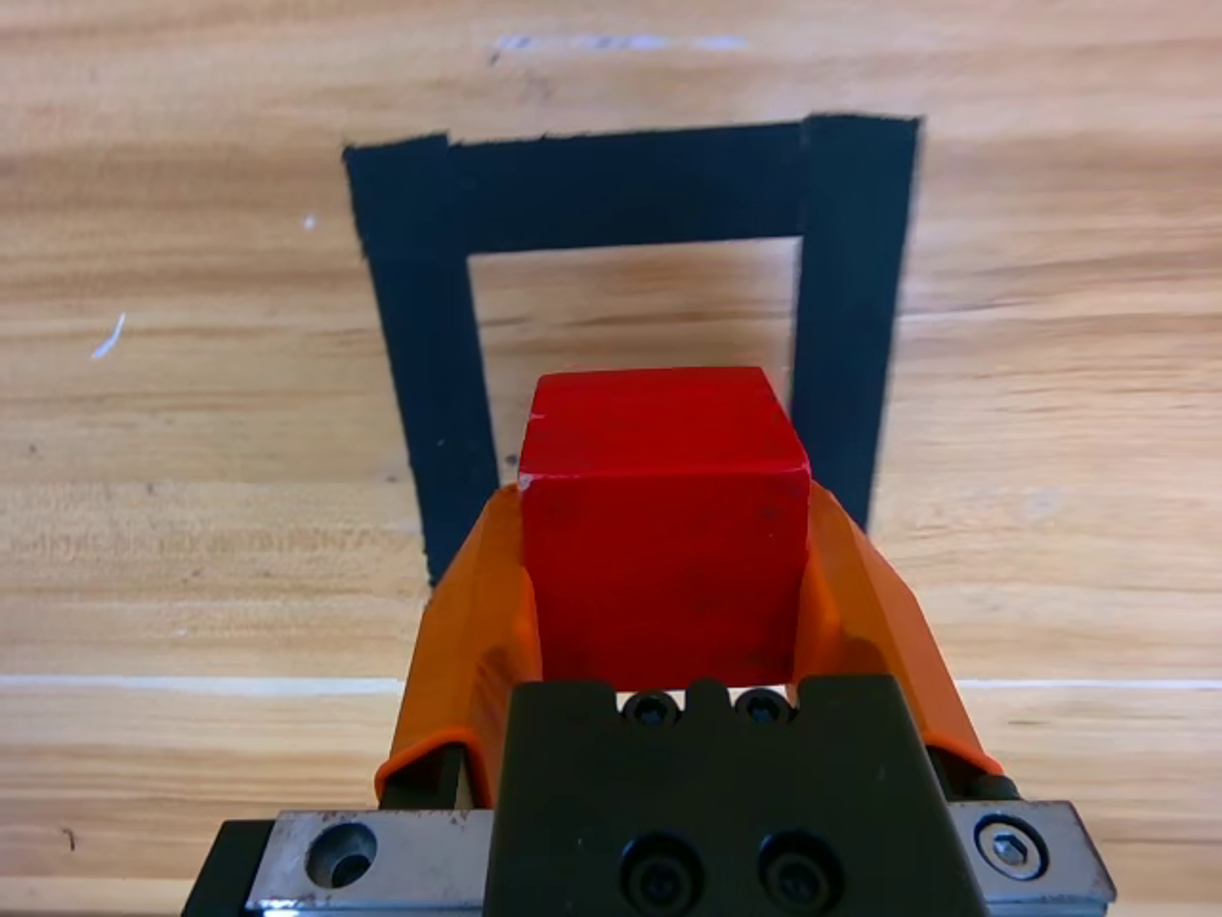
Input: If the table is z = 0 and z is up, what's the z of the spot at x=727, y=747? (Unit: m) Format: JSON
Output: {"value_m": 0.092}
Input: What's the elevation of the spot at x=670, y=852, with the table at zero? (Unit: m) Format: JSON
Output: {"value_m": 0.102}
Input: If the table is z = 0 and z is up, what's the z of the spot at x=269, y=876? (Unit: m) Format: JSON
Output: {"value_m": 0.101}
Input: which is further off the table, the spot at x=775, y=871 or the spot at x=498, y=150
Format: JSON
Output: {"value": "spot at x=775, y=871"}
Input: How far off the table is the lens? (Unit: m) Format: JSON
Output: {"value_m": 0.144}
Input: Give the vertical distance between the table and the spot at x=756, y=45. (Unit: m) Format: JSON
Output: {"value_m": 0.000}
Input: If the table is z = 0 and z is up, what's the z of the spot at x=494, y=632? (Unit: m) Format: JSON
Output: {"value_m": 0.066}
